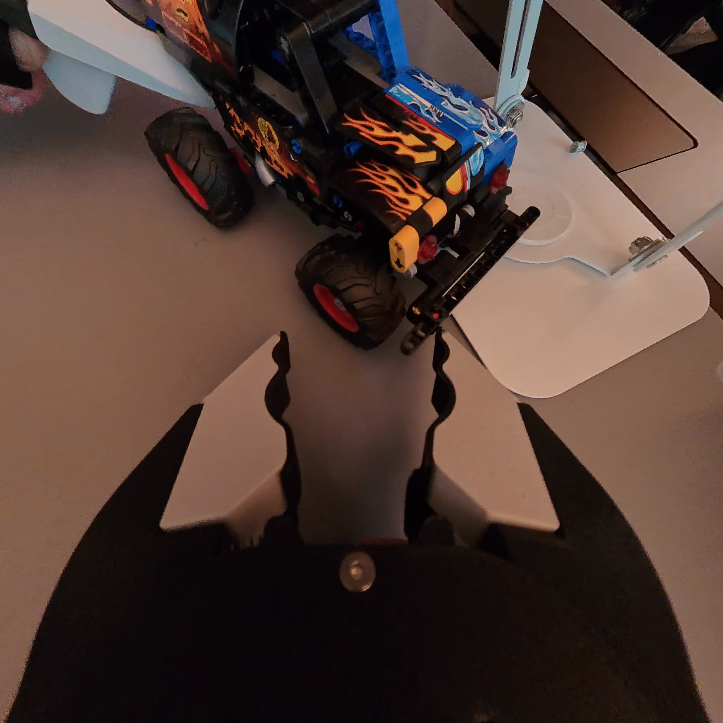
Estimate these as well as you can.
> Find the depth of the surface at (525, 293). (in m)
approximately 0.189 metres
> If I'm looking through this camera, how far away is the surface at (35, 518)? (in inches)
approximately 5.3 inches
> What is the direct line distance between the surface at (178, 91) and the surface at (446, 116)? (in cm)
approximately 12.9 centimetres
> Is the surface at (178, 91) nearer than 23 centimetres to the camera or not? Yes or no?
yes
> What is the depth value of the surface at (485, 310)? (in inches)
approximately 7.2 inches
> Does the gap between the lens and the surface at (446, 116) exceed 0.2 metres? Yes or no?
no
